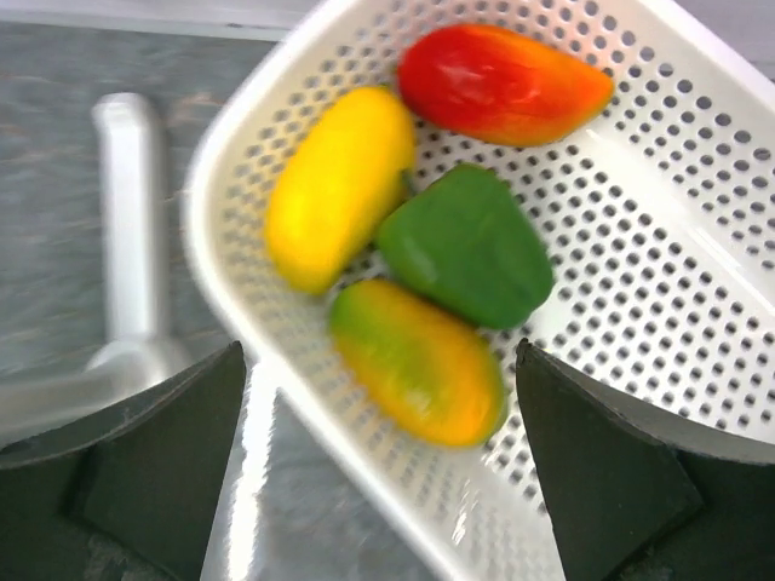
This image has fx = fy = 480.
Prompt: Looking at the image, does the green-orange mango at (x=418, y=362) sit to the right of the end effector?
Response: Yes

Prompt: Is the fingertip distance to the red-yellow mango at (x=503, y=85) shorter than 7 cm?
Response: No

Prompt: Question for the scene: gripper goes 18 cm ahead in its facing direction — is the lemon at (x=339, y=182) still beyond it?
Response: No

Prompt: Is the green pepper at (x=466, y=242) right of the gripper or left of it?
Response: Right

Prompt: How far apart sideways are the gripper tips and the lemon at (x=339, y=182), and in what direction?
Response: Left: 2.1 cm

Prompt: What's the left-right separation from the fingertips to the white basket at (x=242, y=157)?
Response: Left: 7.0 cm

